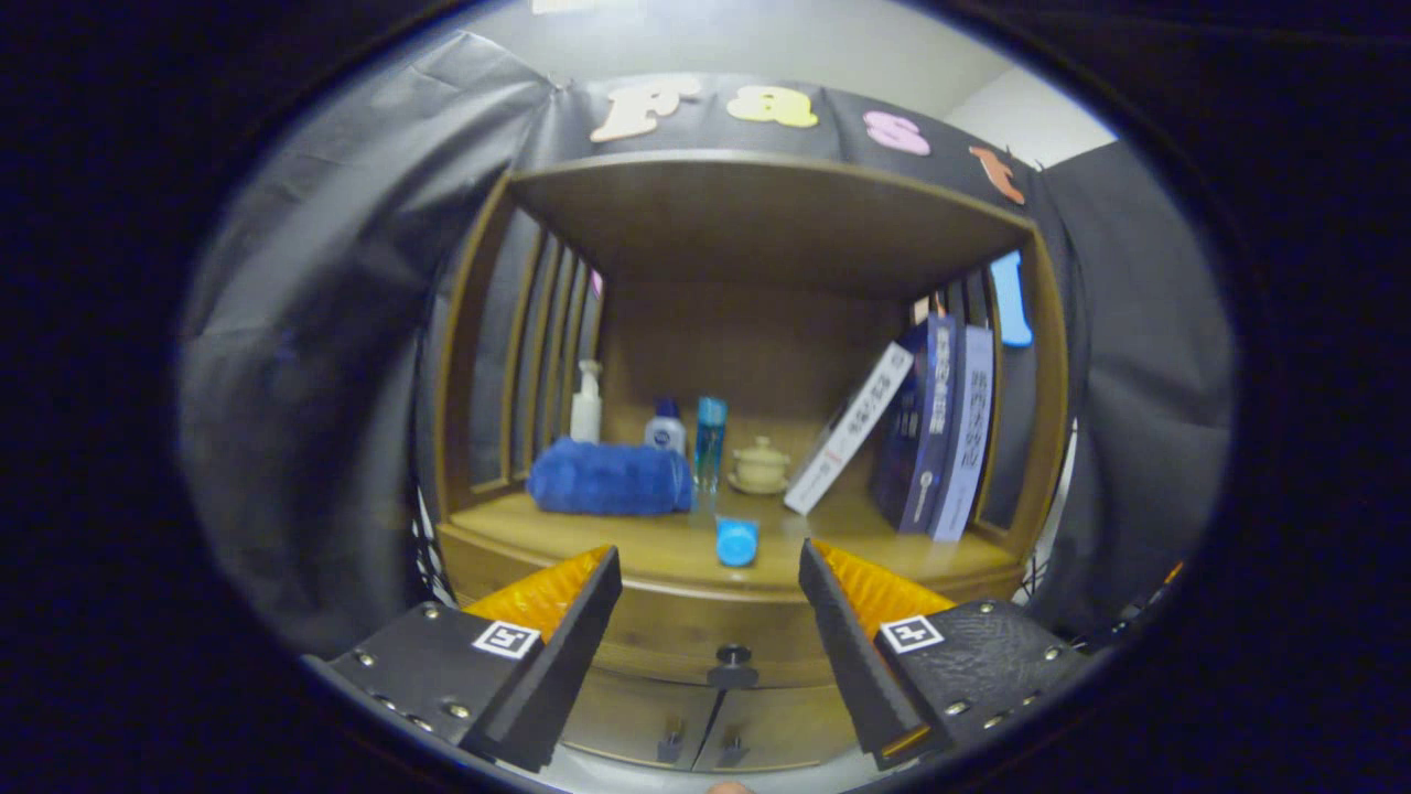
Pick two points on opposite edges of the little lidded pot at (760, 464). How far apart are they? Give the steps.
True size ≈ 7.3 cm
Opposite edges: (733, 462), (787, 469)
Size in the image = √((787 − 733)² + (469 − 462)²) = 54 px
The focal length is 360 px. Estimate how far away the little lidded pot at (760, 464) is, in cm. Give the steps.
Depth = focal length × true size ÷ size in the image = 360 × 7.3 ÷ 54 = 48.7 cm
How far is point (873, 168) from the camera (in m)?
0.609
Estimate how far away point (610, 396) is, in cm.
57.8
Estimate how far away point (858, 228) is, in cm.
32.8
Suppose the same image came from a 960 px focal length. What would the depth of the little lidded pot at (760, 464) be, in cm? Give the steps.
Depth = focal length × true size ÷ size in the image = 960 × 7.3 ÷ 54 = 129.8 cm
